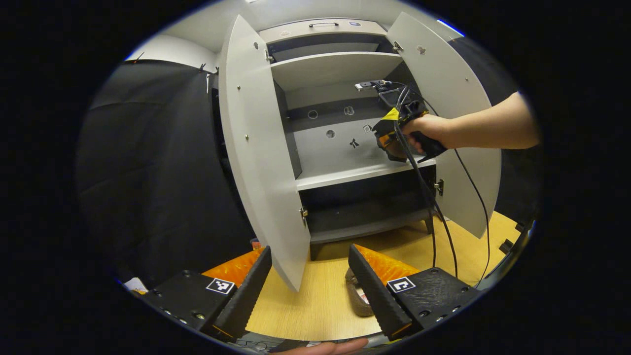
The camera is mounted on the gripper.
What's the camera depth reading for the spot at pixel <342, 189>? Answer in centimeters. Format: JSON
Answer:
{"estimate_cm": 58.6}
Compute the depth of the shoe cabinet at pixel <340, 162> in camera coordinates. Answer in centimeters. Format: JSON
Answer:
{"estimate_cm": 59.7}
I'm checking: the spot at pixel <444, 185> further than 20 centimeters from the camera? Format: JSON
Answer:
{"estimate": true}
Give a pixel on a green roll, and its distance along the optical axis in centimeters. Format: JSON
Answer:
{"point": null, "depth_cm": null}
